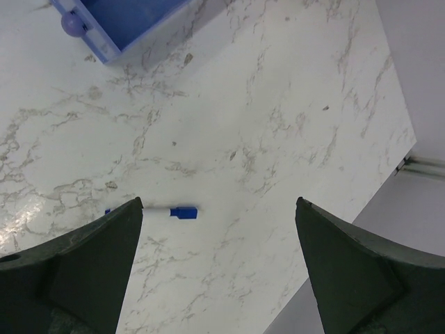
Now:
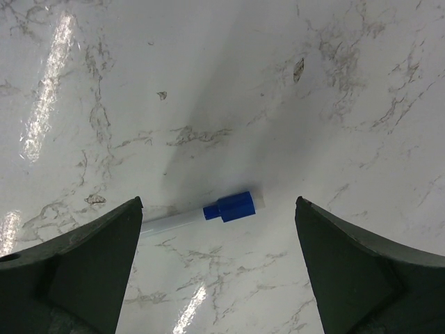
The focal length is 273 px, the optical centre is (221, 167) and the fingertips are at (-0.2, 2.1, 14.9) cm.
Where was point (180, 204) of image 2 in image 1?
[156, 203]
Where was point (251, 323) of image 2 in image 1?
[161, 306]
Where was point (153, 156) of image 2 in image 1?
[155, 171]
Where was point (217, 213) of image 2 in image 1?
[178, 213]
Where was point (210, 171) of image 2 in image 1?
[180, 189]
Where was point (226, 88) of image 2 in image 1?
[202, 151]
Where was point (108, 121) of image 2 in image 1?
[143, 145]
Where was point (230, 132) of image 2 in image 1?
[196, 172]
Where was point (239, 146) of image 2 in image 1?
[198, 181]
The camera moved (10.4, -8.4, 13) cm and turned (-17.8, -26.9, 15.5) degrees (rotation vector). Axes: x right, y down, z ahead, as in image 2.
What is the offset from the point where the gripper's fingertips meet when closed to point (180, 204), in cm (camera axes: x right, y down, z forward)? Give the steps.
Same point in image 1: (156, 203)
Lens distortion: small
Without the rotation = (156, 203) rotated by (17.8, 26.9, -15.5) degrees = (286, 115)
Parallax in x = 286 - 180 = 106 px
Pixels from centre = 286 - 221 = 65 px
Depth = (focal length * move right - pixels from centre * move ahead) / parallax = (273 * 10.4 - 65 * 13) / 106 = (2839.2 - 845) / 106 = 1994.2 / 106 = 18.8 cm
Right of the camera = (x - centre x) * depth / focal length = (180 - 221) * 18.8 / 273 = -2.8 cm
Down from the camera = (y - centre y) * depth / focal length = (204 - 167) * 18.8 / 273 = 2.5 cm
From the fingertips = (right, down, depth) - fingertips = (-2.8, 2.5, 18.8) - (-0.2, 2.1, 14.9) = (-2.6, 0.4, 3.9) cm
Between the fingers? no
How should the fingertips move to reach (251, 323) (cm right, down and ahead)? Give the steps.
Same point in image 1: (161, 306)
Lens distortion: small
Without the rotation = (161, 306) rotated by (17.8, 26.9, -15.5) degrees = (317, 207)
Parallax in y = 207 - 323 = -116 px
Pixels from centre = 207 - 167 = 40 px
Depth = (focal length * move down - pixels from centre * move ahead) / parallax = (273 * (-8.4) - 40 * 13) / (-116) = (-2293.2 - 520) / (-116) = -2813.2 / (-116) = 24.3 cm
Right of the camera: about 2.7 cm
Down from the camera: about 14.1 cm
From the fingertips = (right, down, depth) - fingertips = (2.7, 14.1, 24.3) - (-0.2, 2.1, 14.9) = (2.9, 12.0, 9.4) cm
Between the fingers? no
